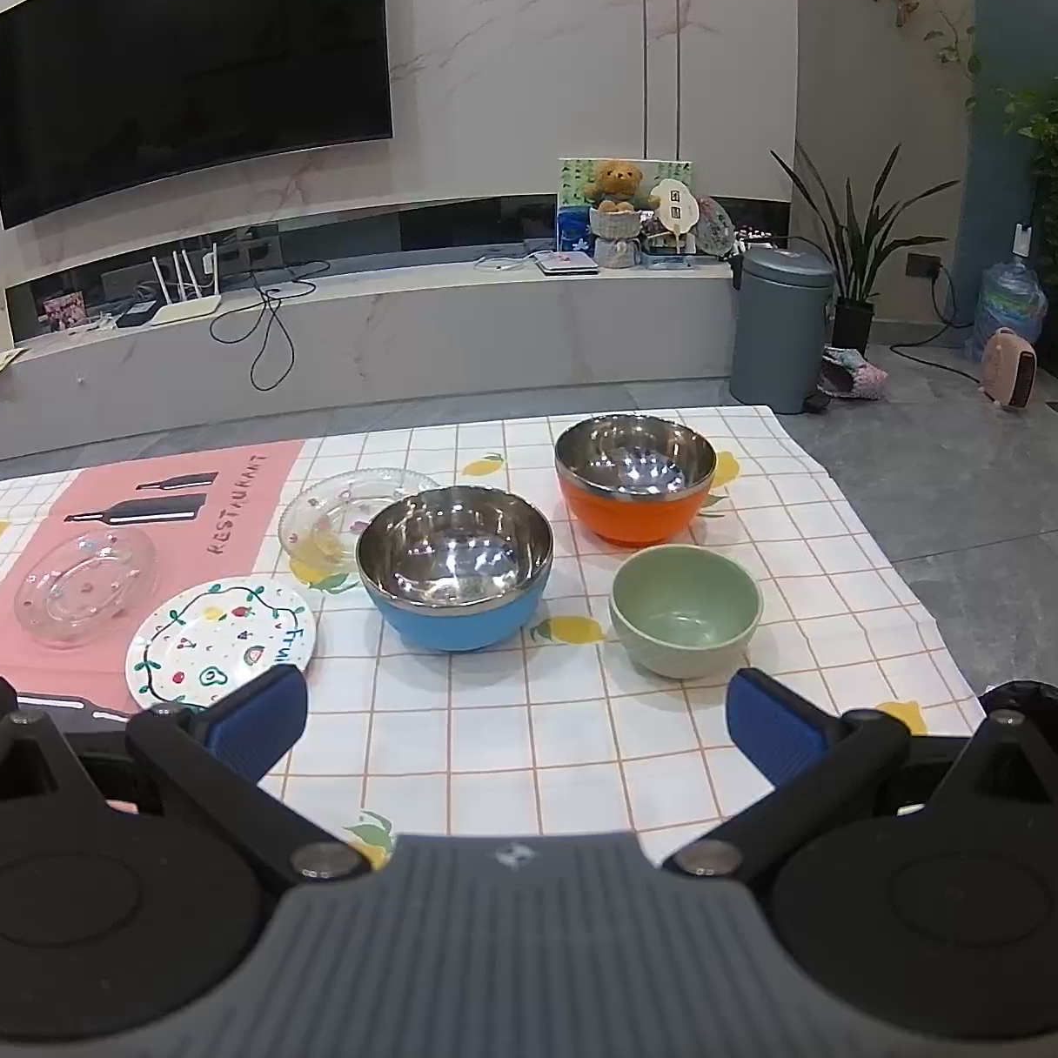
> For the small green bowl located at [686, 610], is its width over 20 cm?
No.
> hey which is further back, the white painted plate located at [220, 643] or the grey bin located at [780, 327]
The grey bin.
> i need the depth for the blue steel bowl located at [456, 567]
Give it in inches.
The depth is 17.8 in.
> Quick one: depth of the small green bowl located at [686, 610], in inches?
17.4 in.
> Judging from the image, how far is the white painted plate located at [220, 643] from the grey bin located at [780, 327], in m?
It's about 1.485 m.
